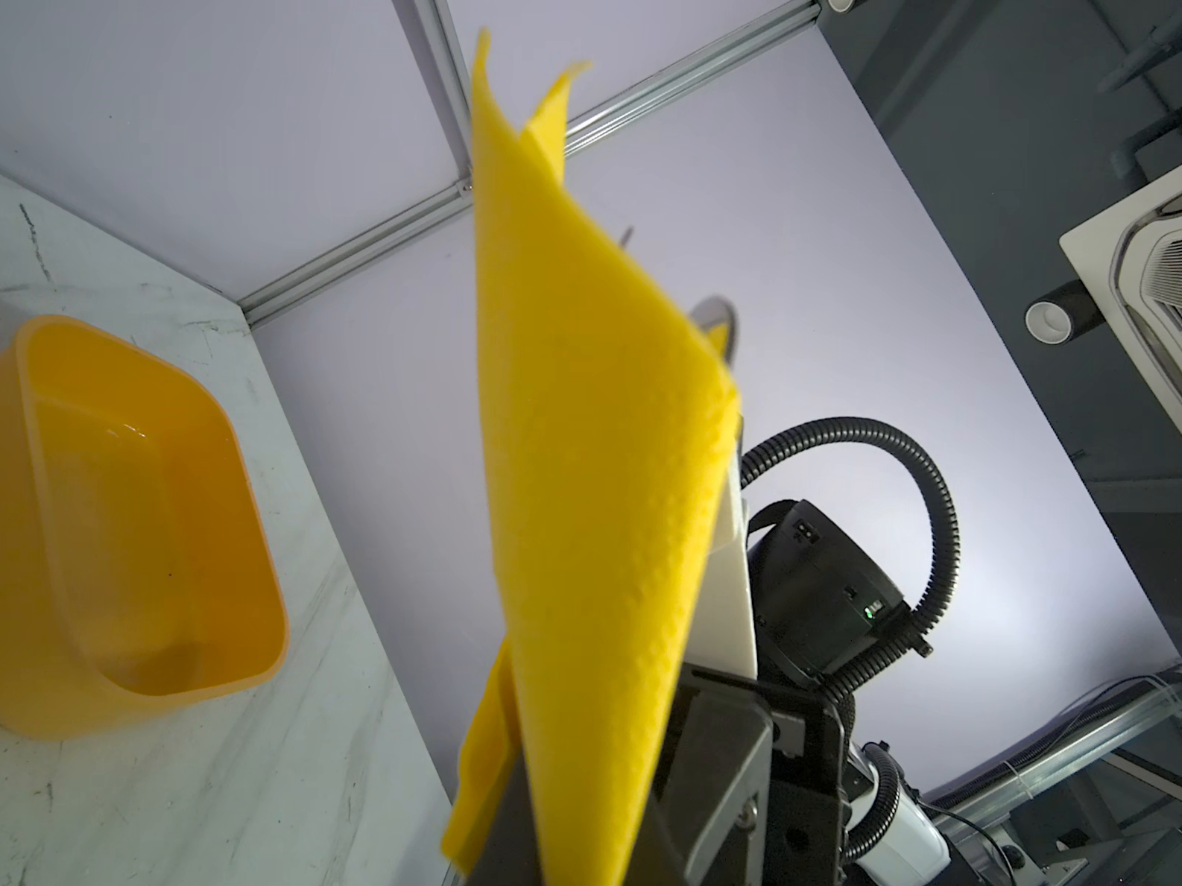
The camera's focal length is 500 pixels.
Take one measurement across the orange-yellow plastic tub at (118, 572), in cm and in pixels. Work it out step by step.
Physical size ≈ 23.4 cm
Edge pixels: (47, 316), (147, 716)
Apparent size = √((147 - 47)² + (716 - 316)²) = 412 px
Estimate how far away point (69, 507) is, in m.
0.337
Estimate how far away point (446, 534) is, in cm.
72.1
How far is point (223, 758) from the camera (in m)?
0.360
